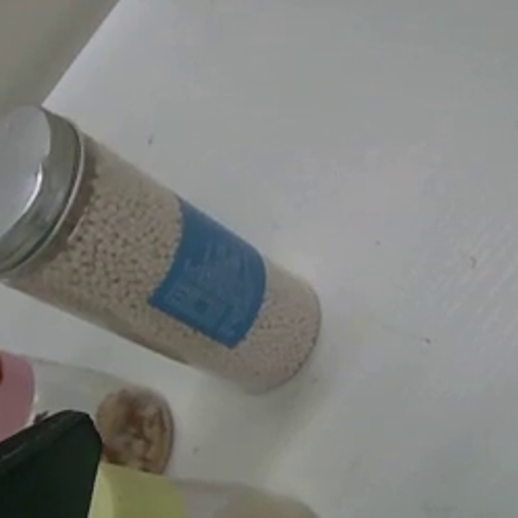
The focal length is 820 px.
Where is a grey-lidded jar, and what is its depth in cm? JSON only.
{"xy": [53, 217], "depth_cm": 25.7}
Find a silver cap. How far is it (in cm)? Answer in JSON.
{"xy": [15, 186], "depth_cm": 25.8}
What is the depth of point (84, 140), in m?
0.269
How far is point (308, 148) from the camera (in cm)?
41.4
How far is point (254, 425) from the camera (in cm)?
36.6
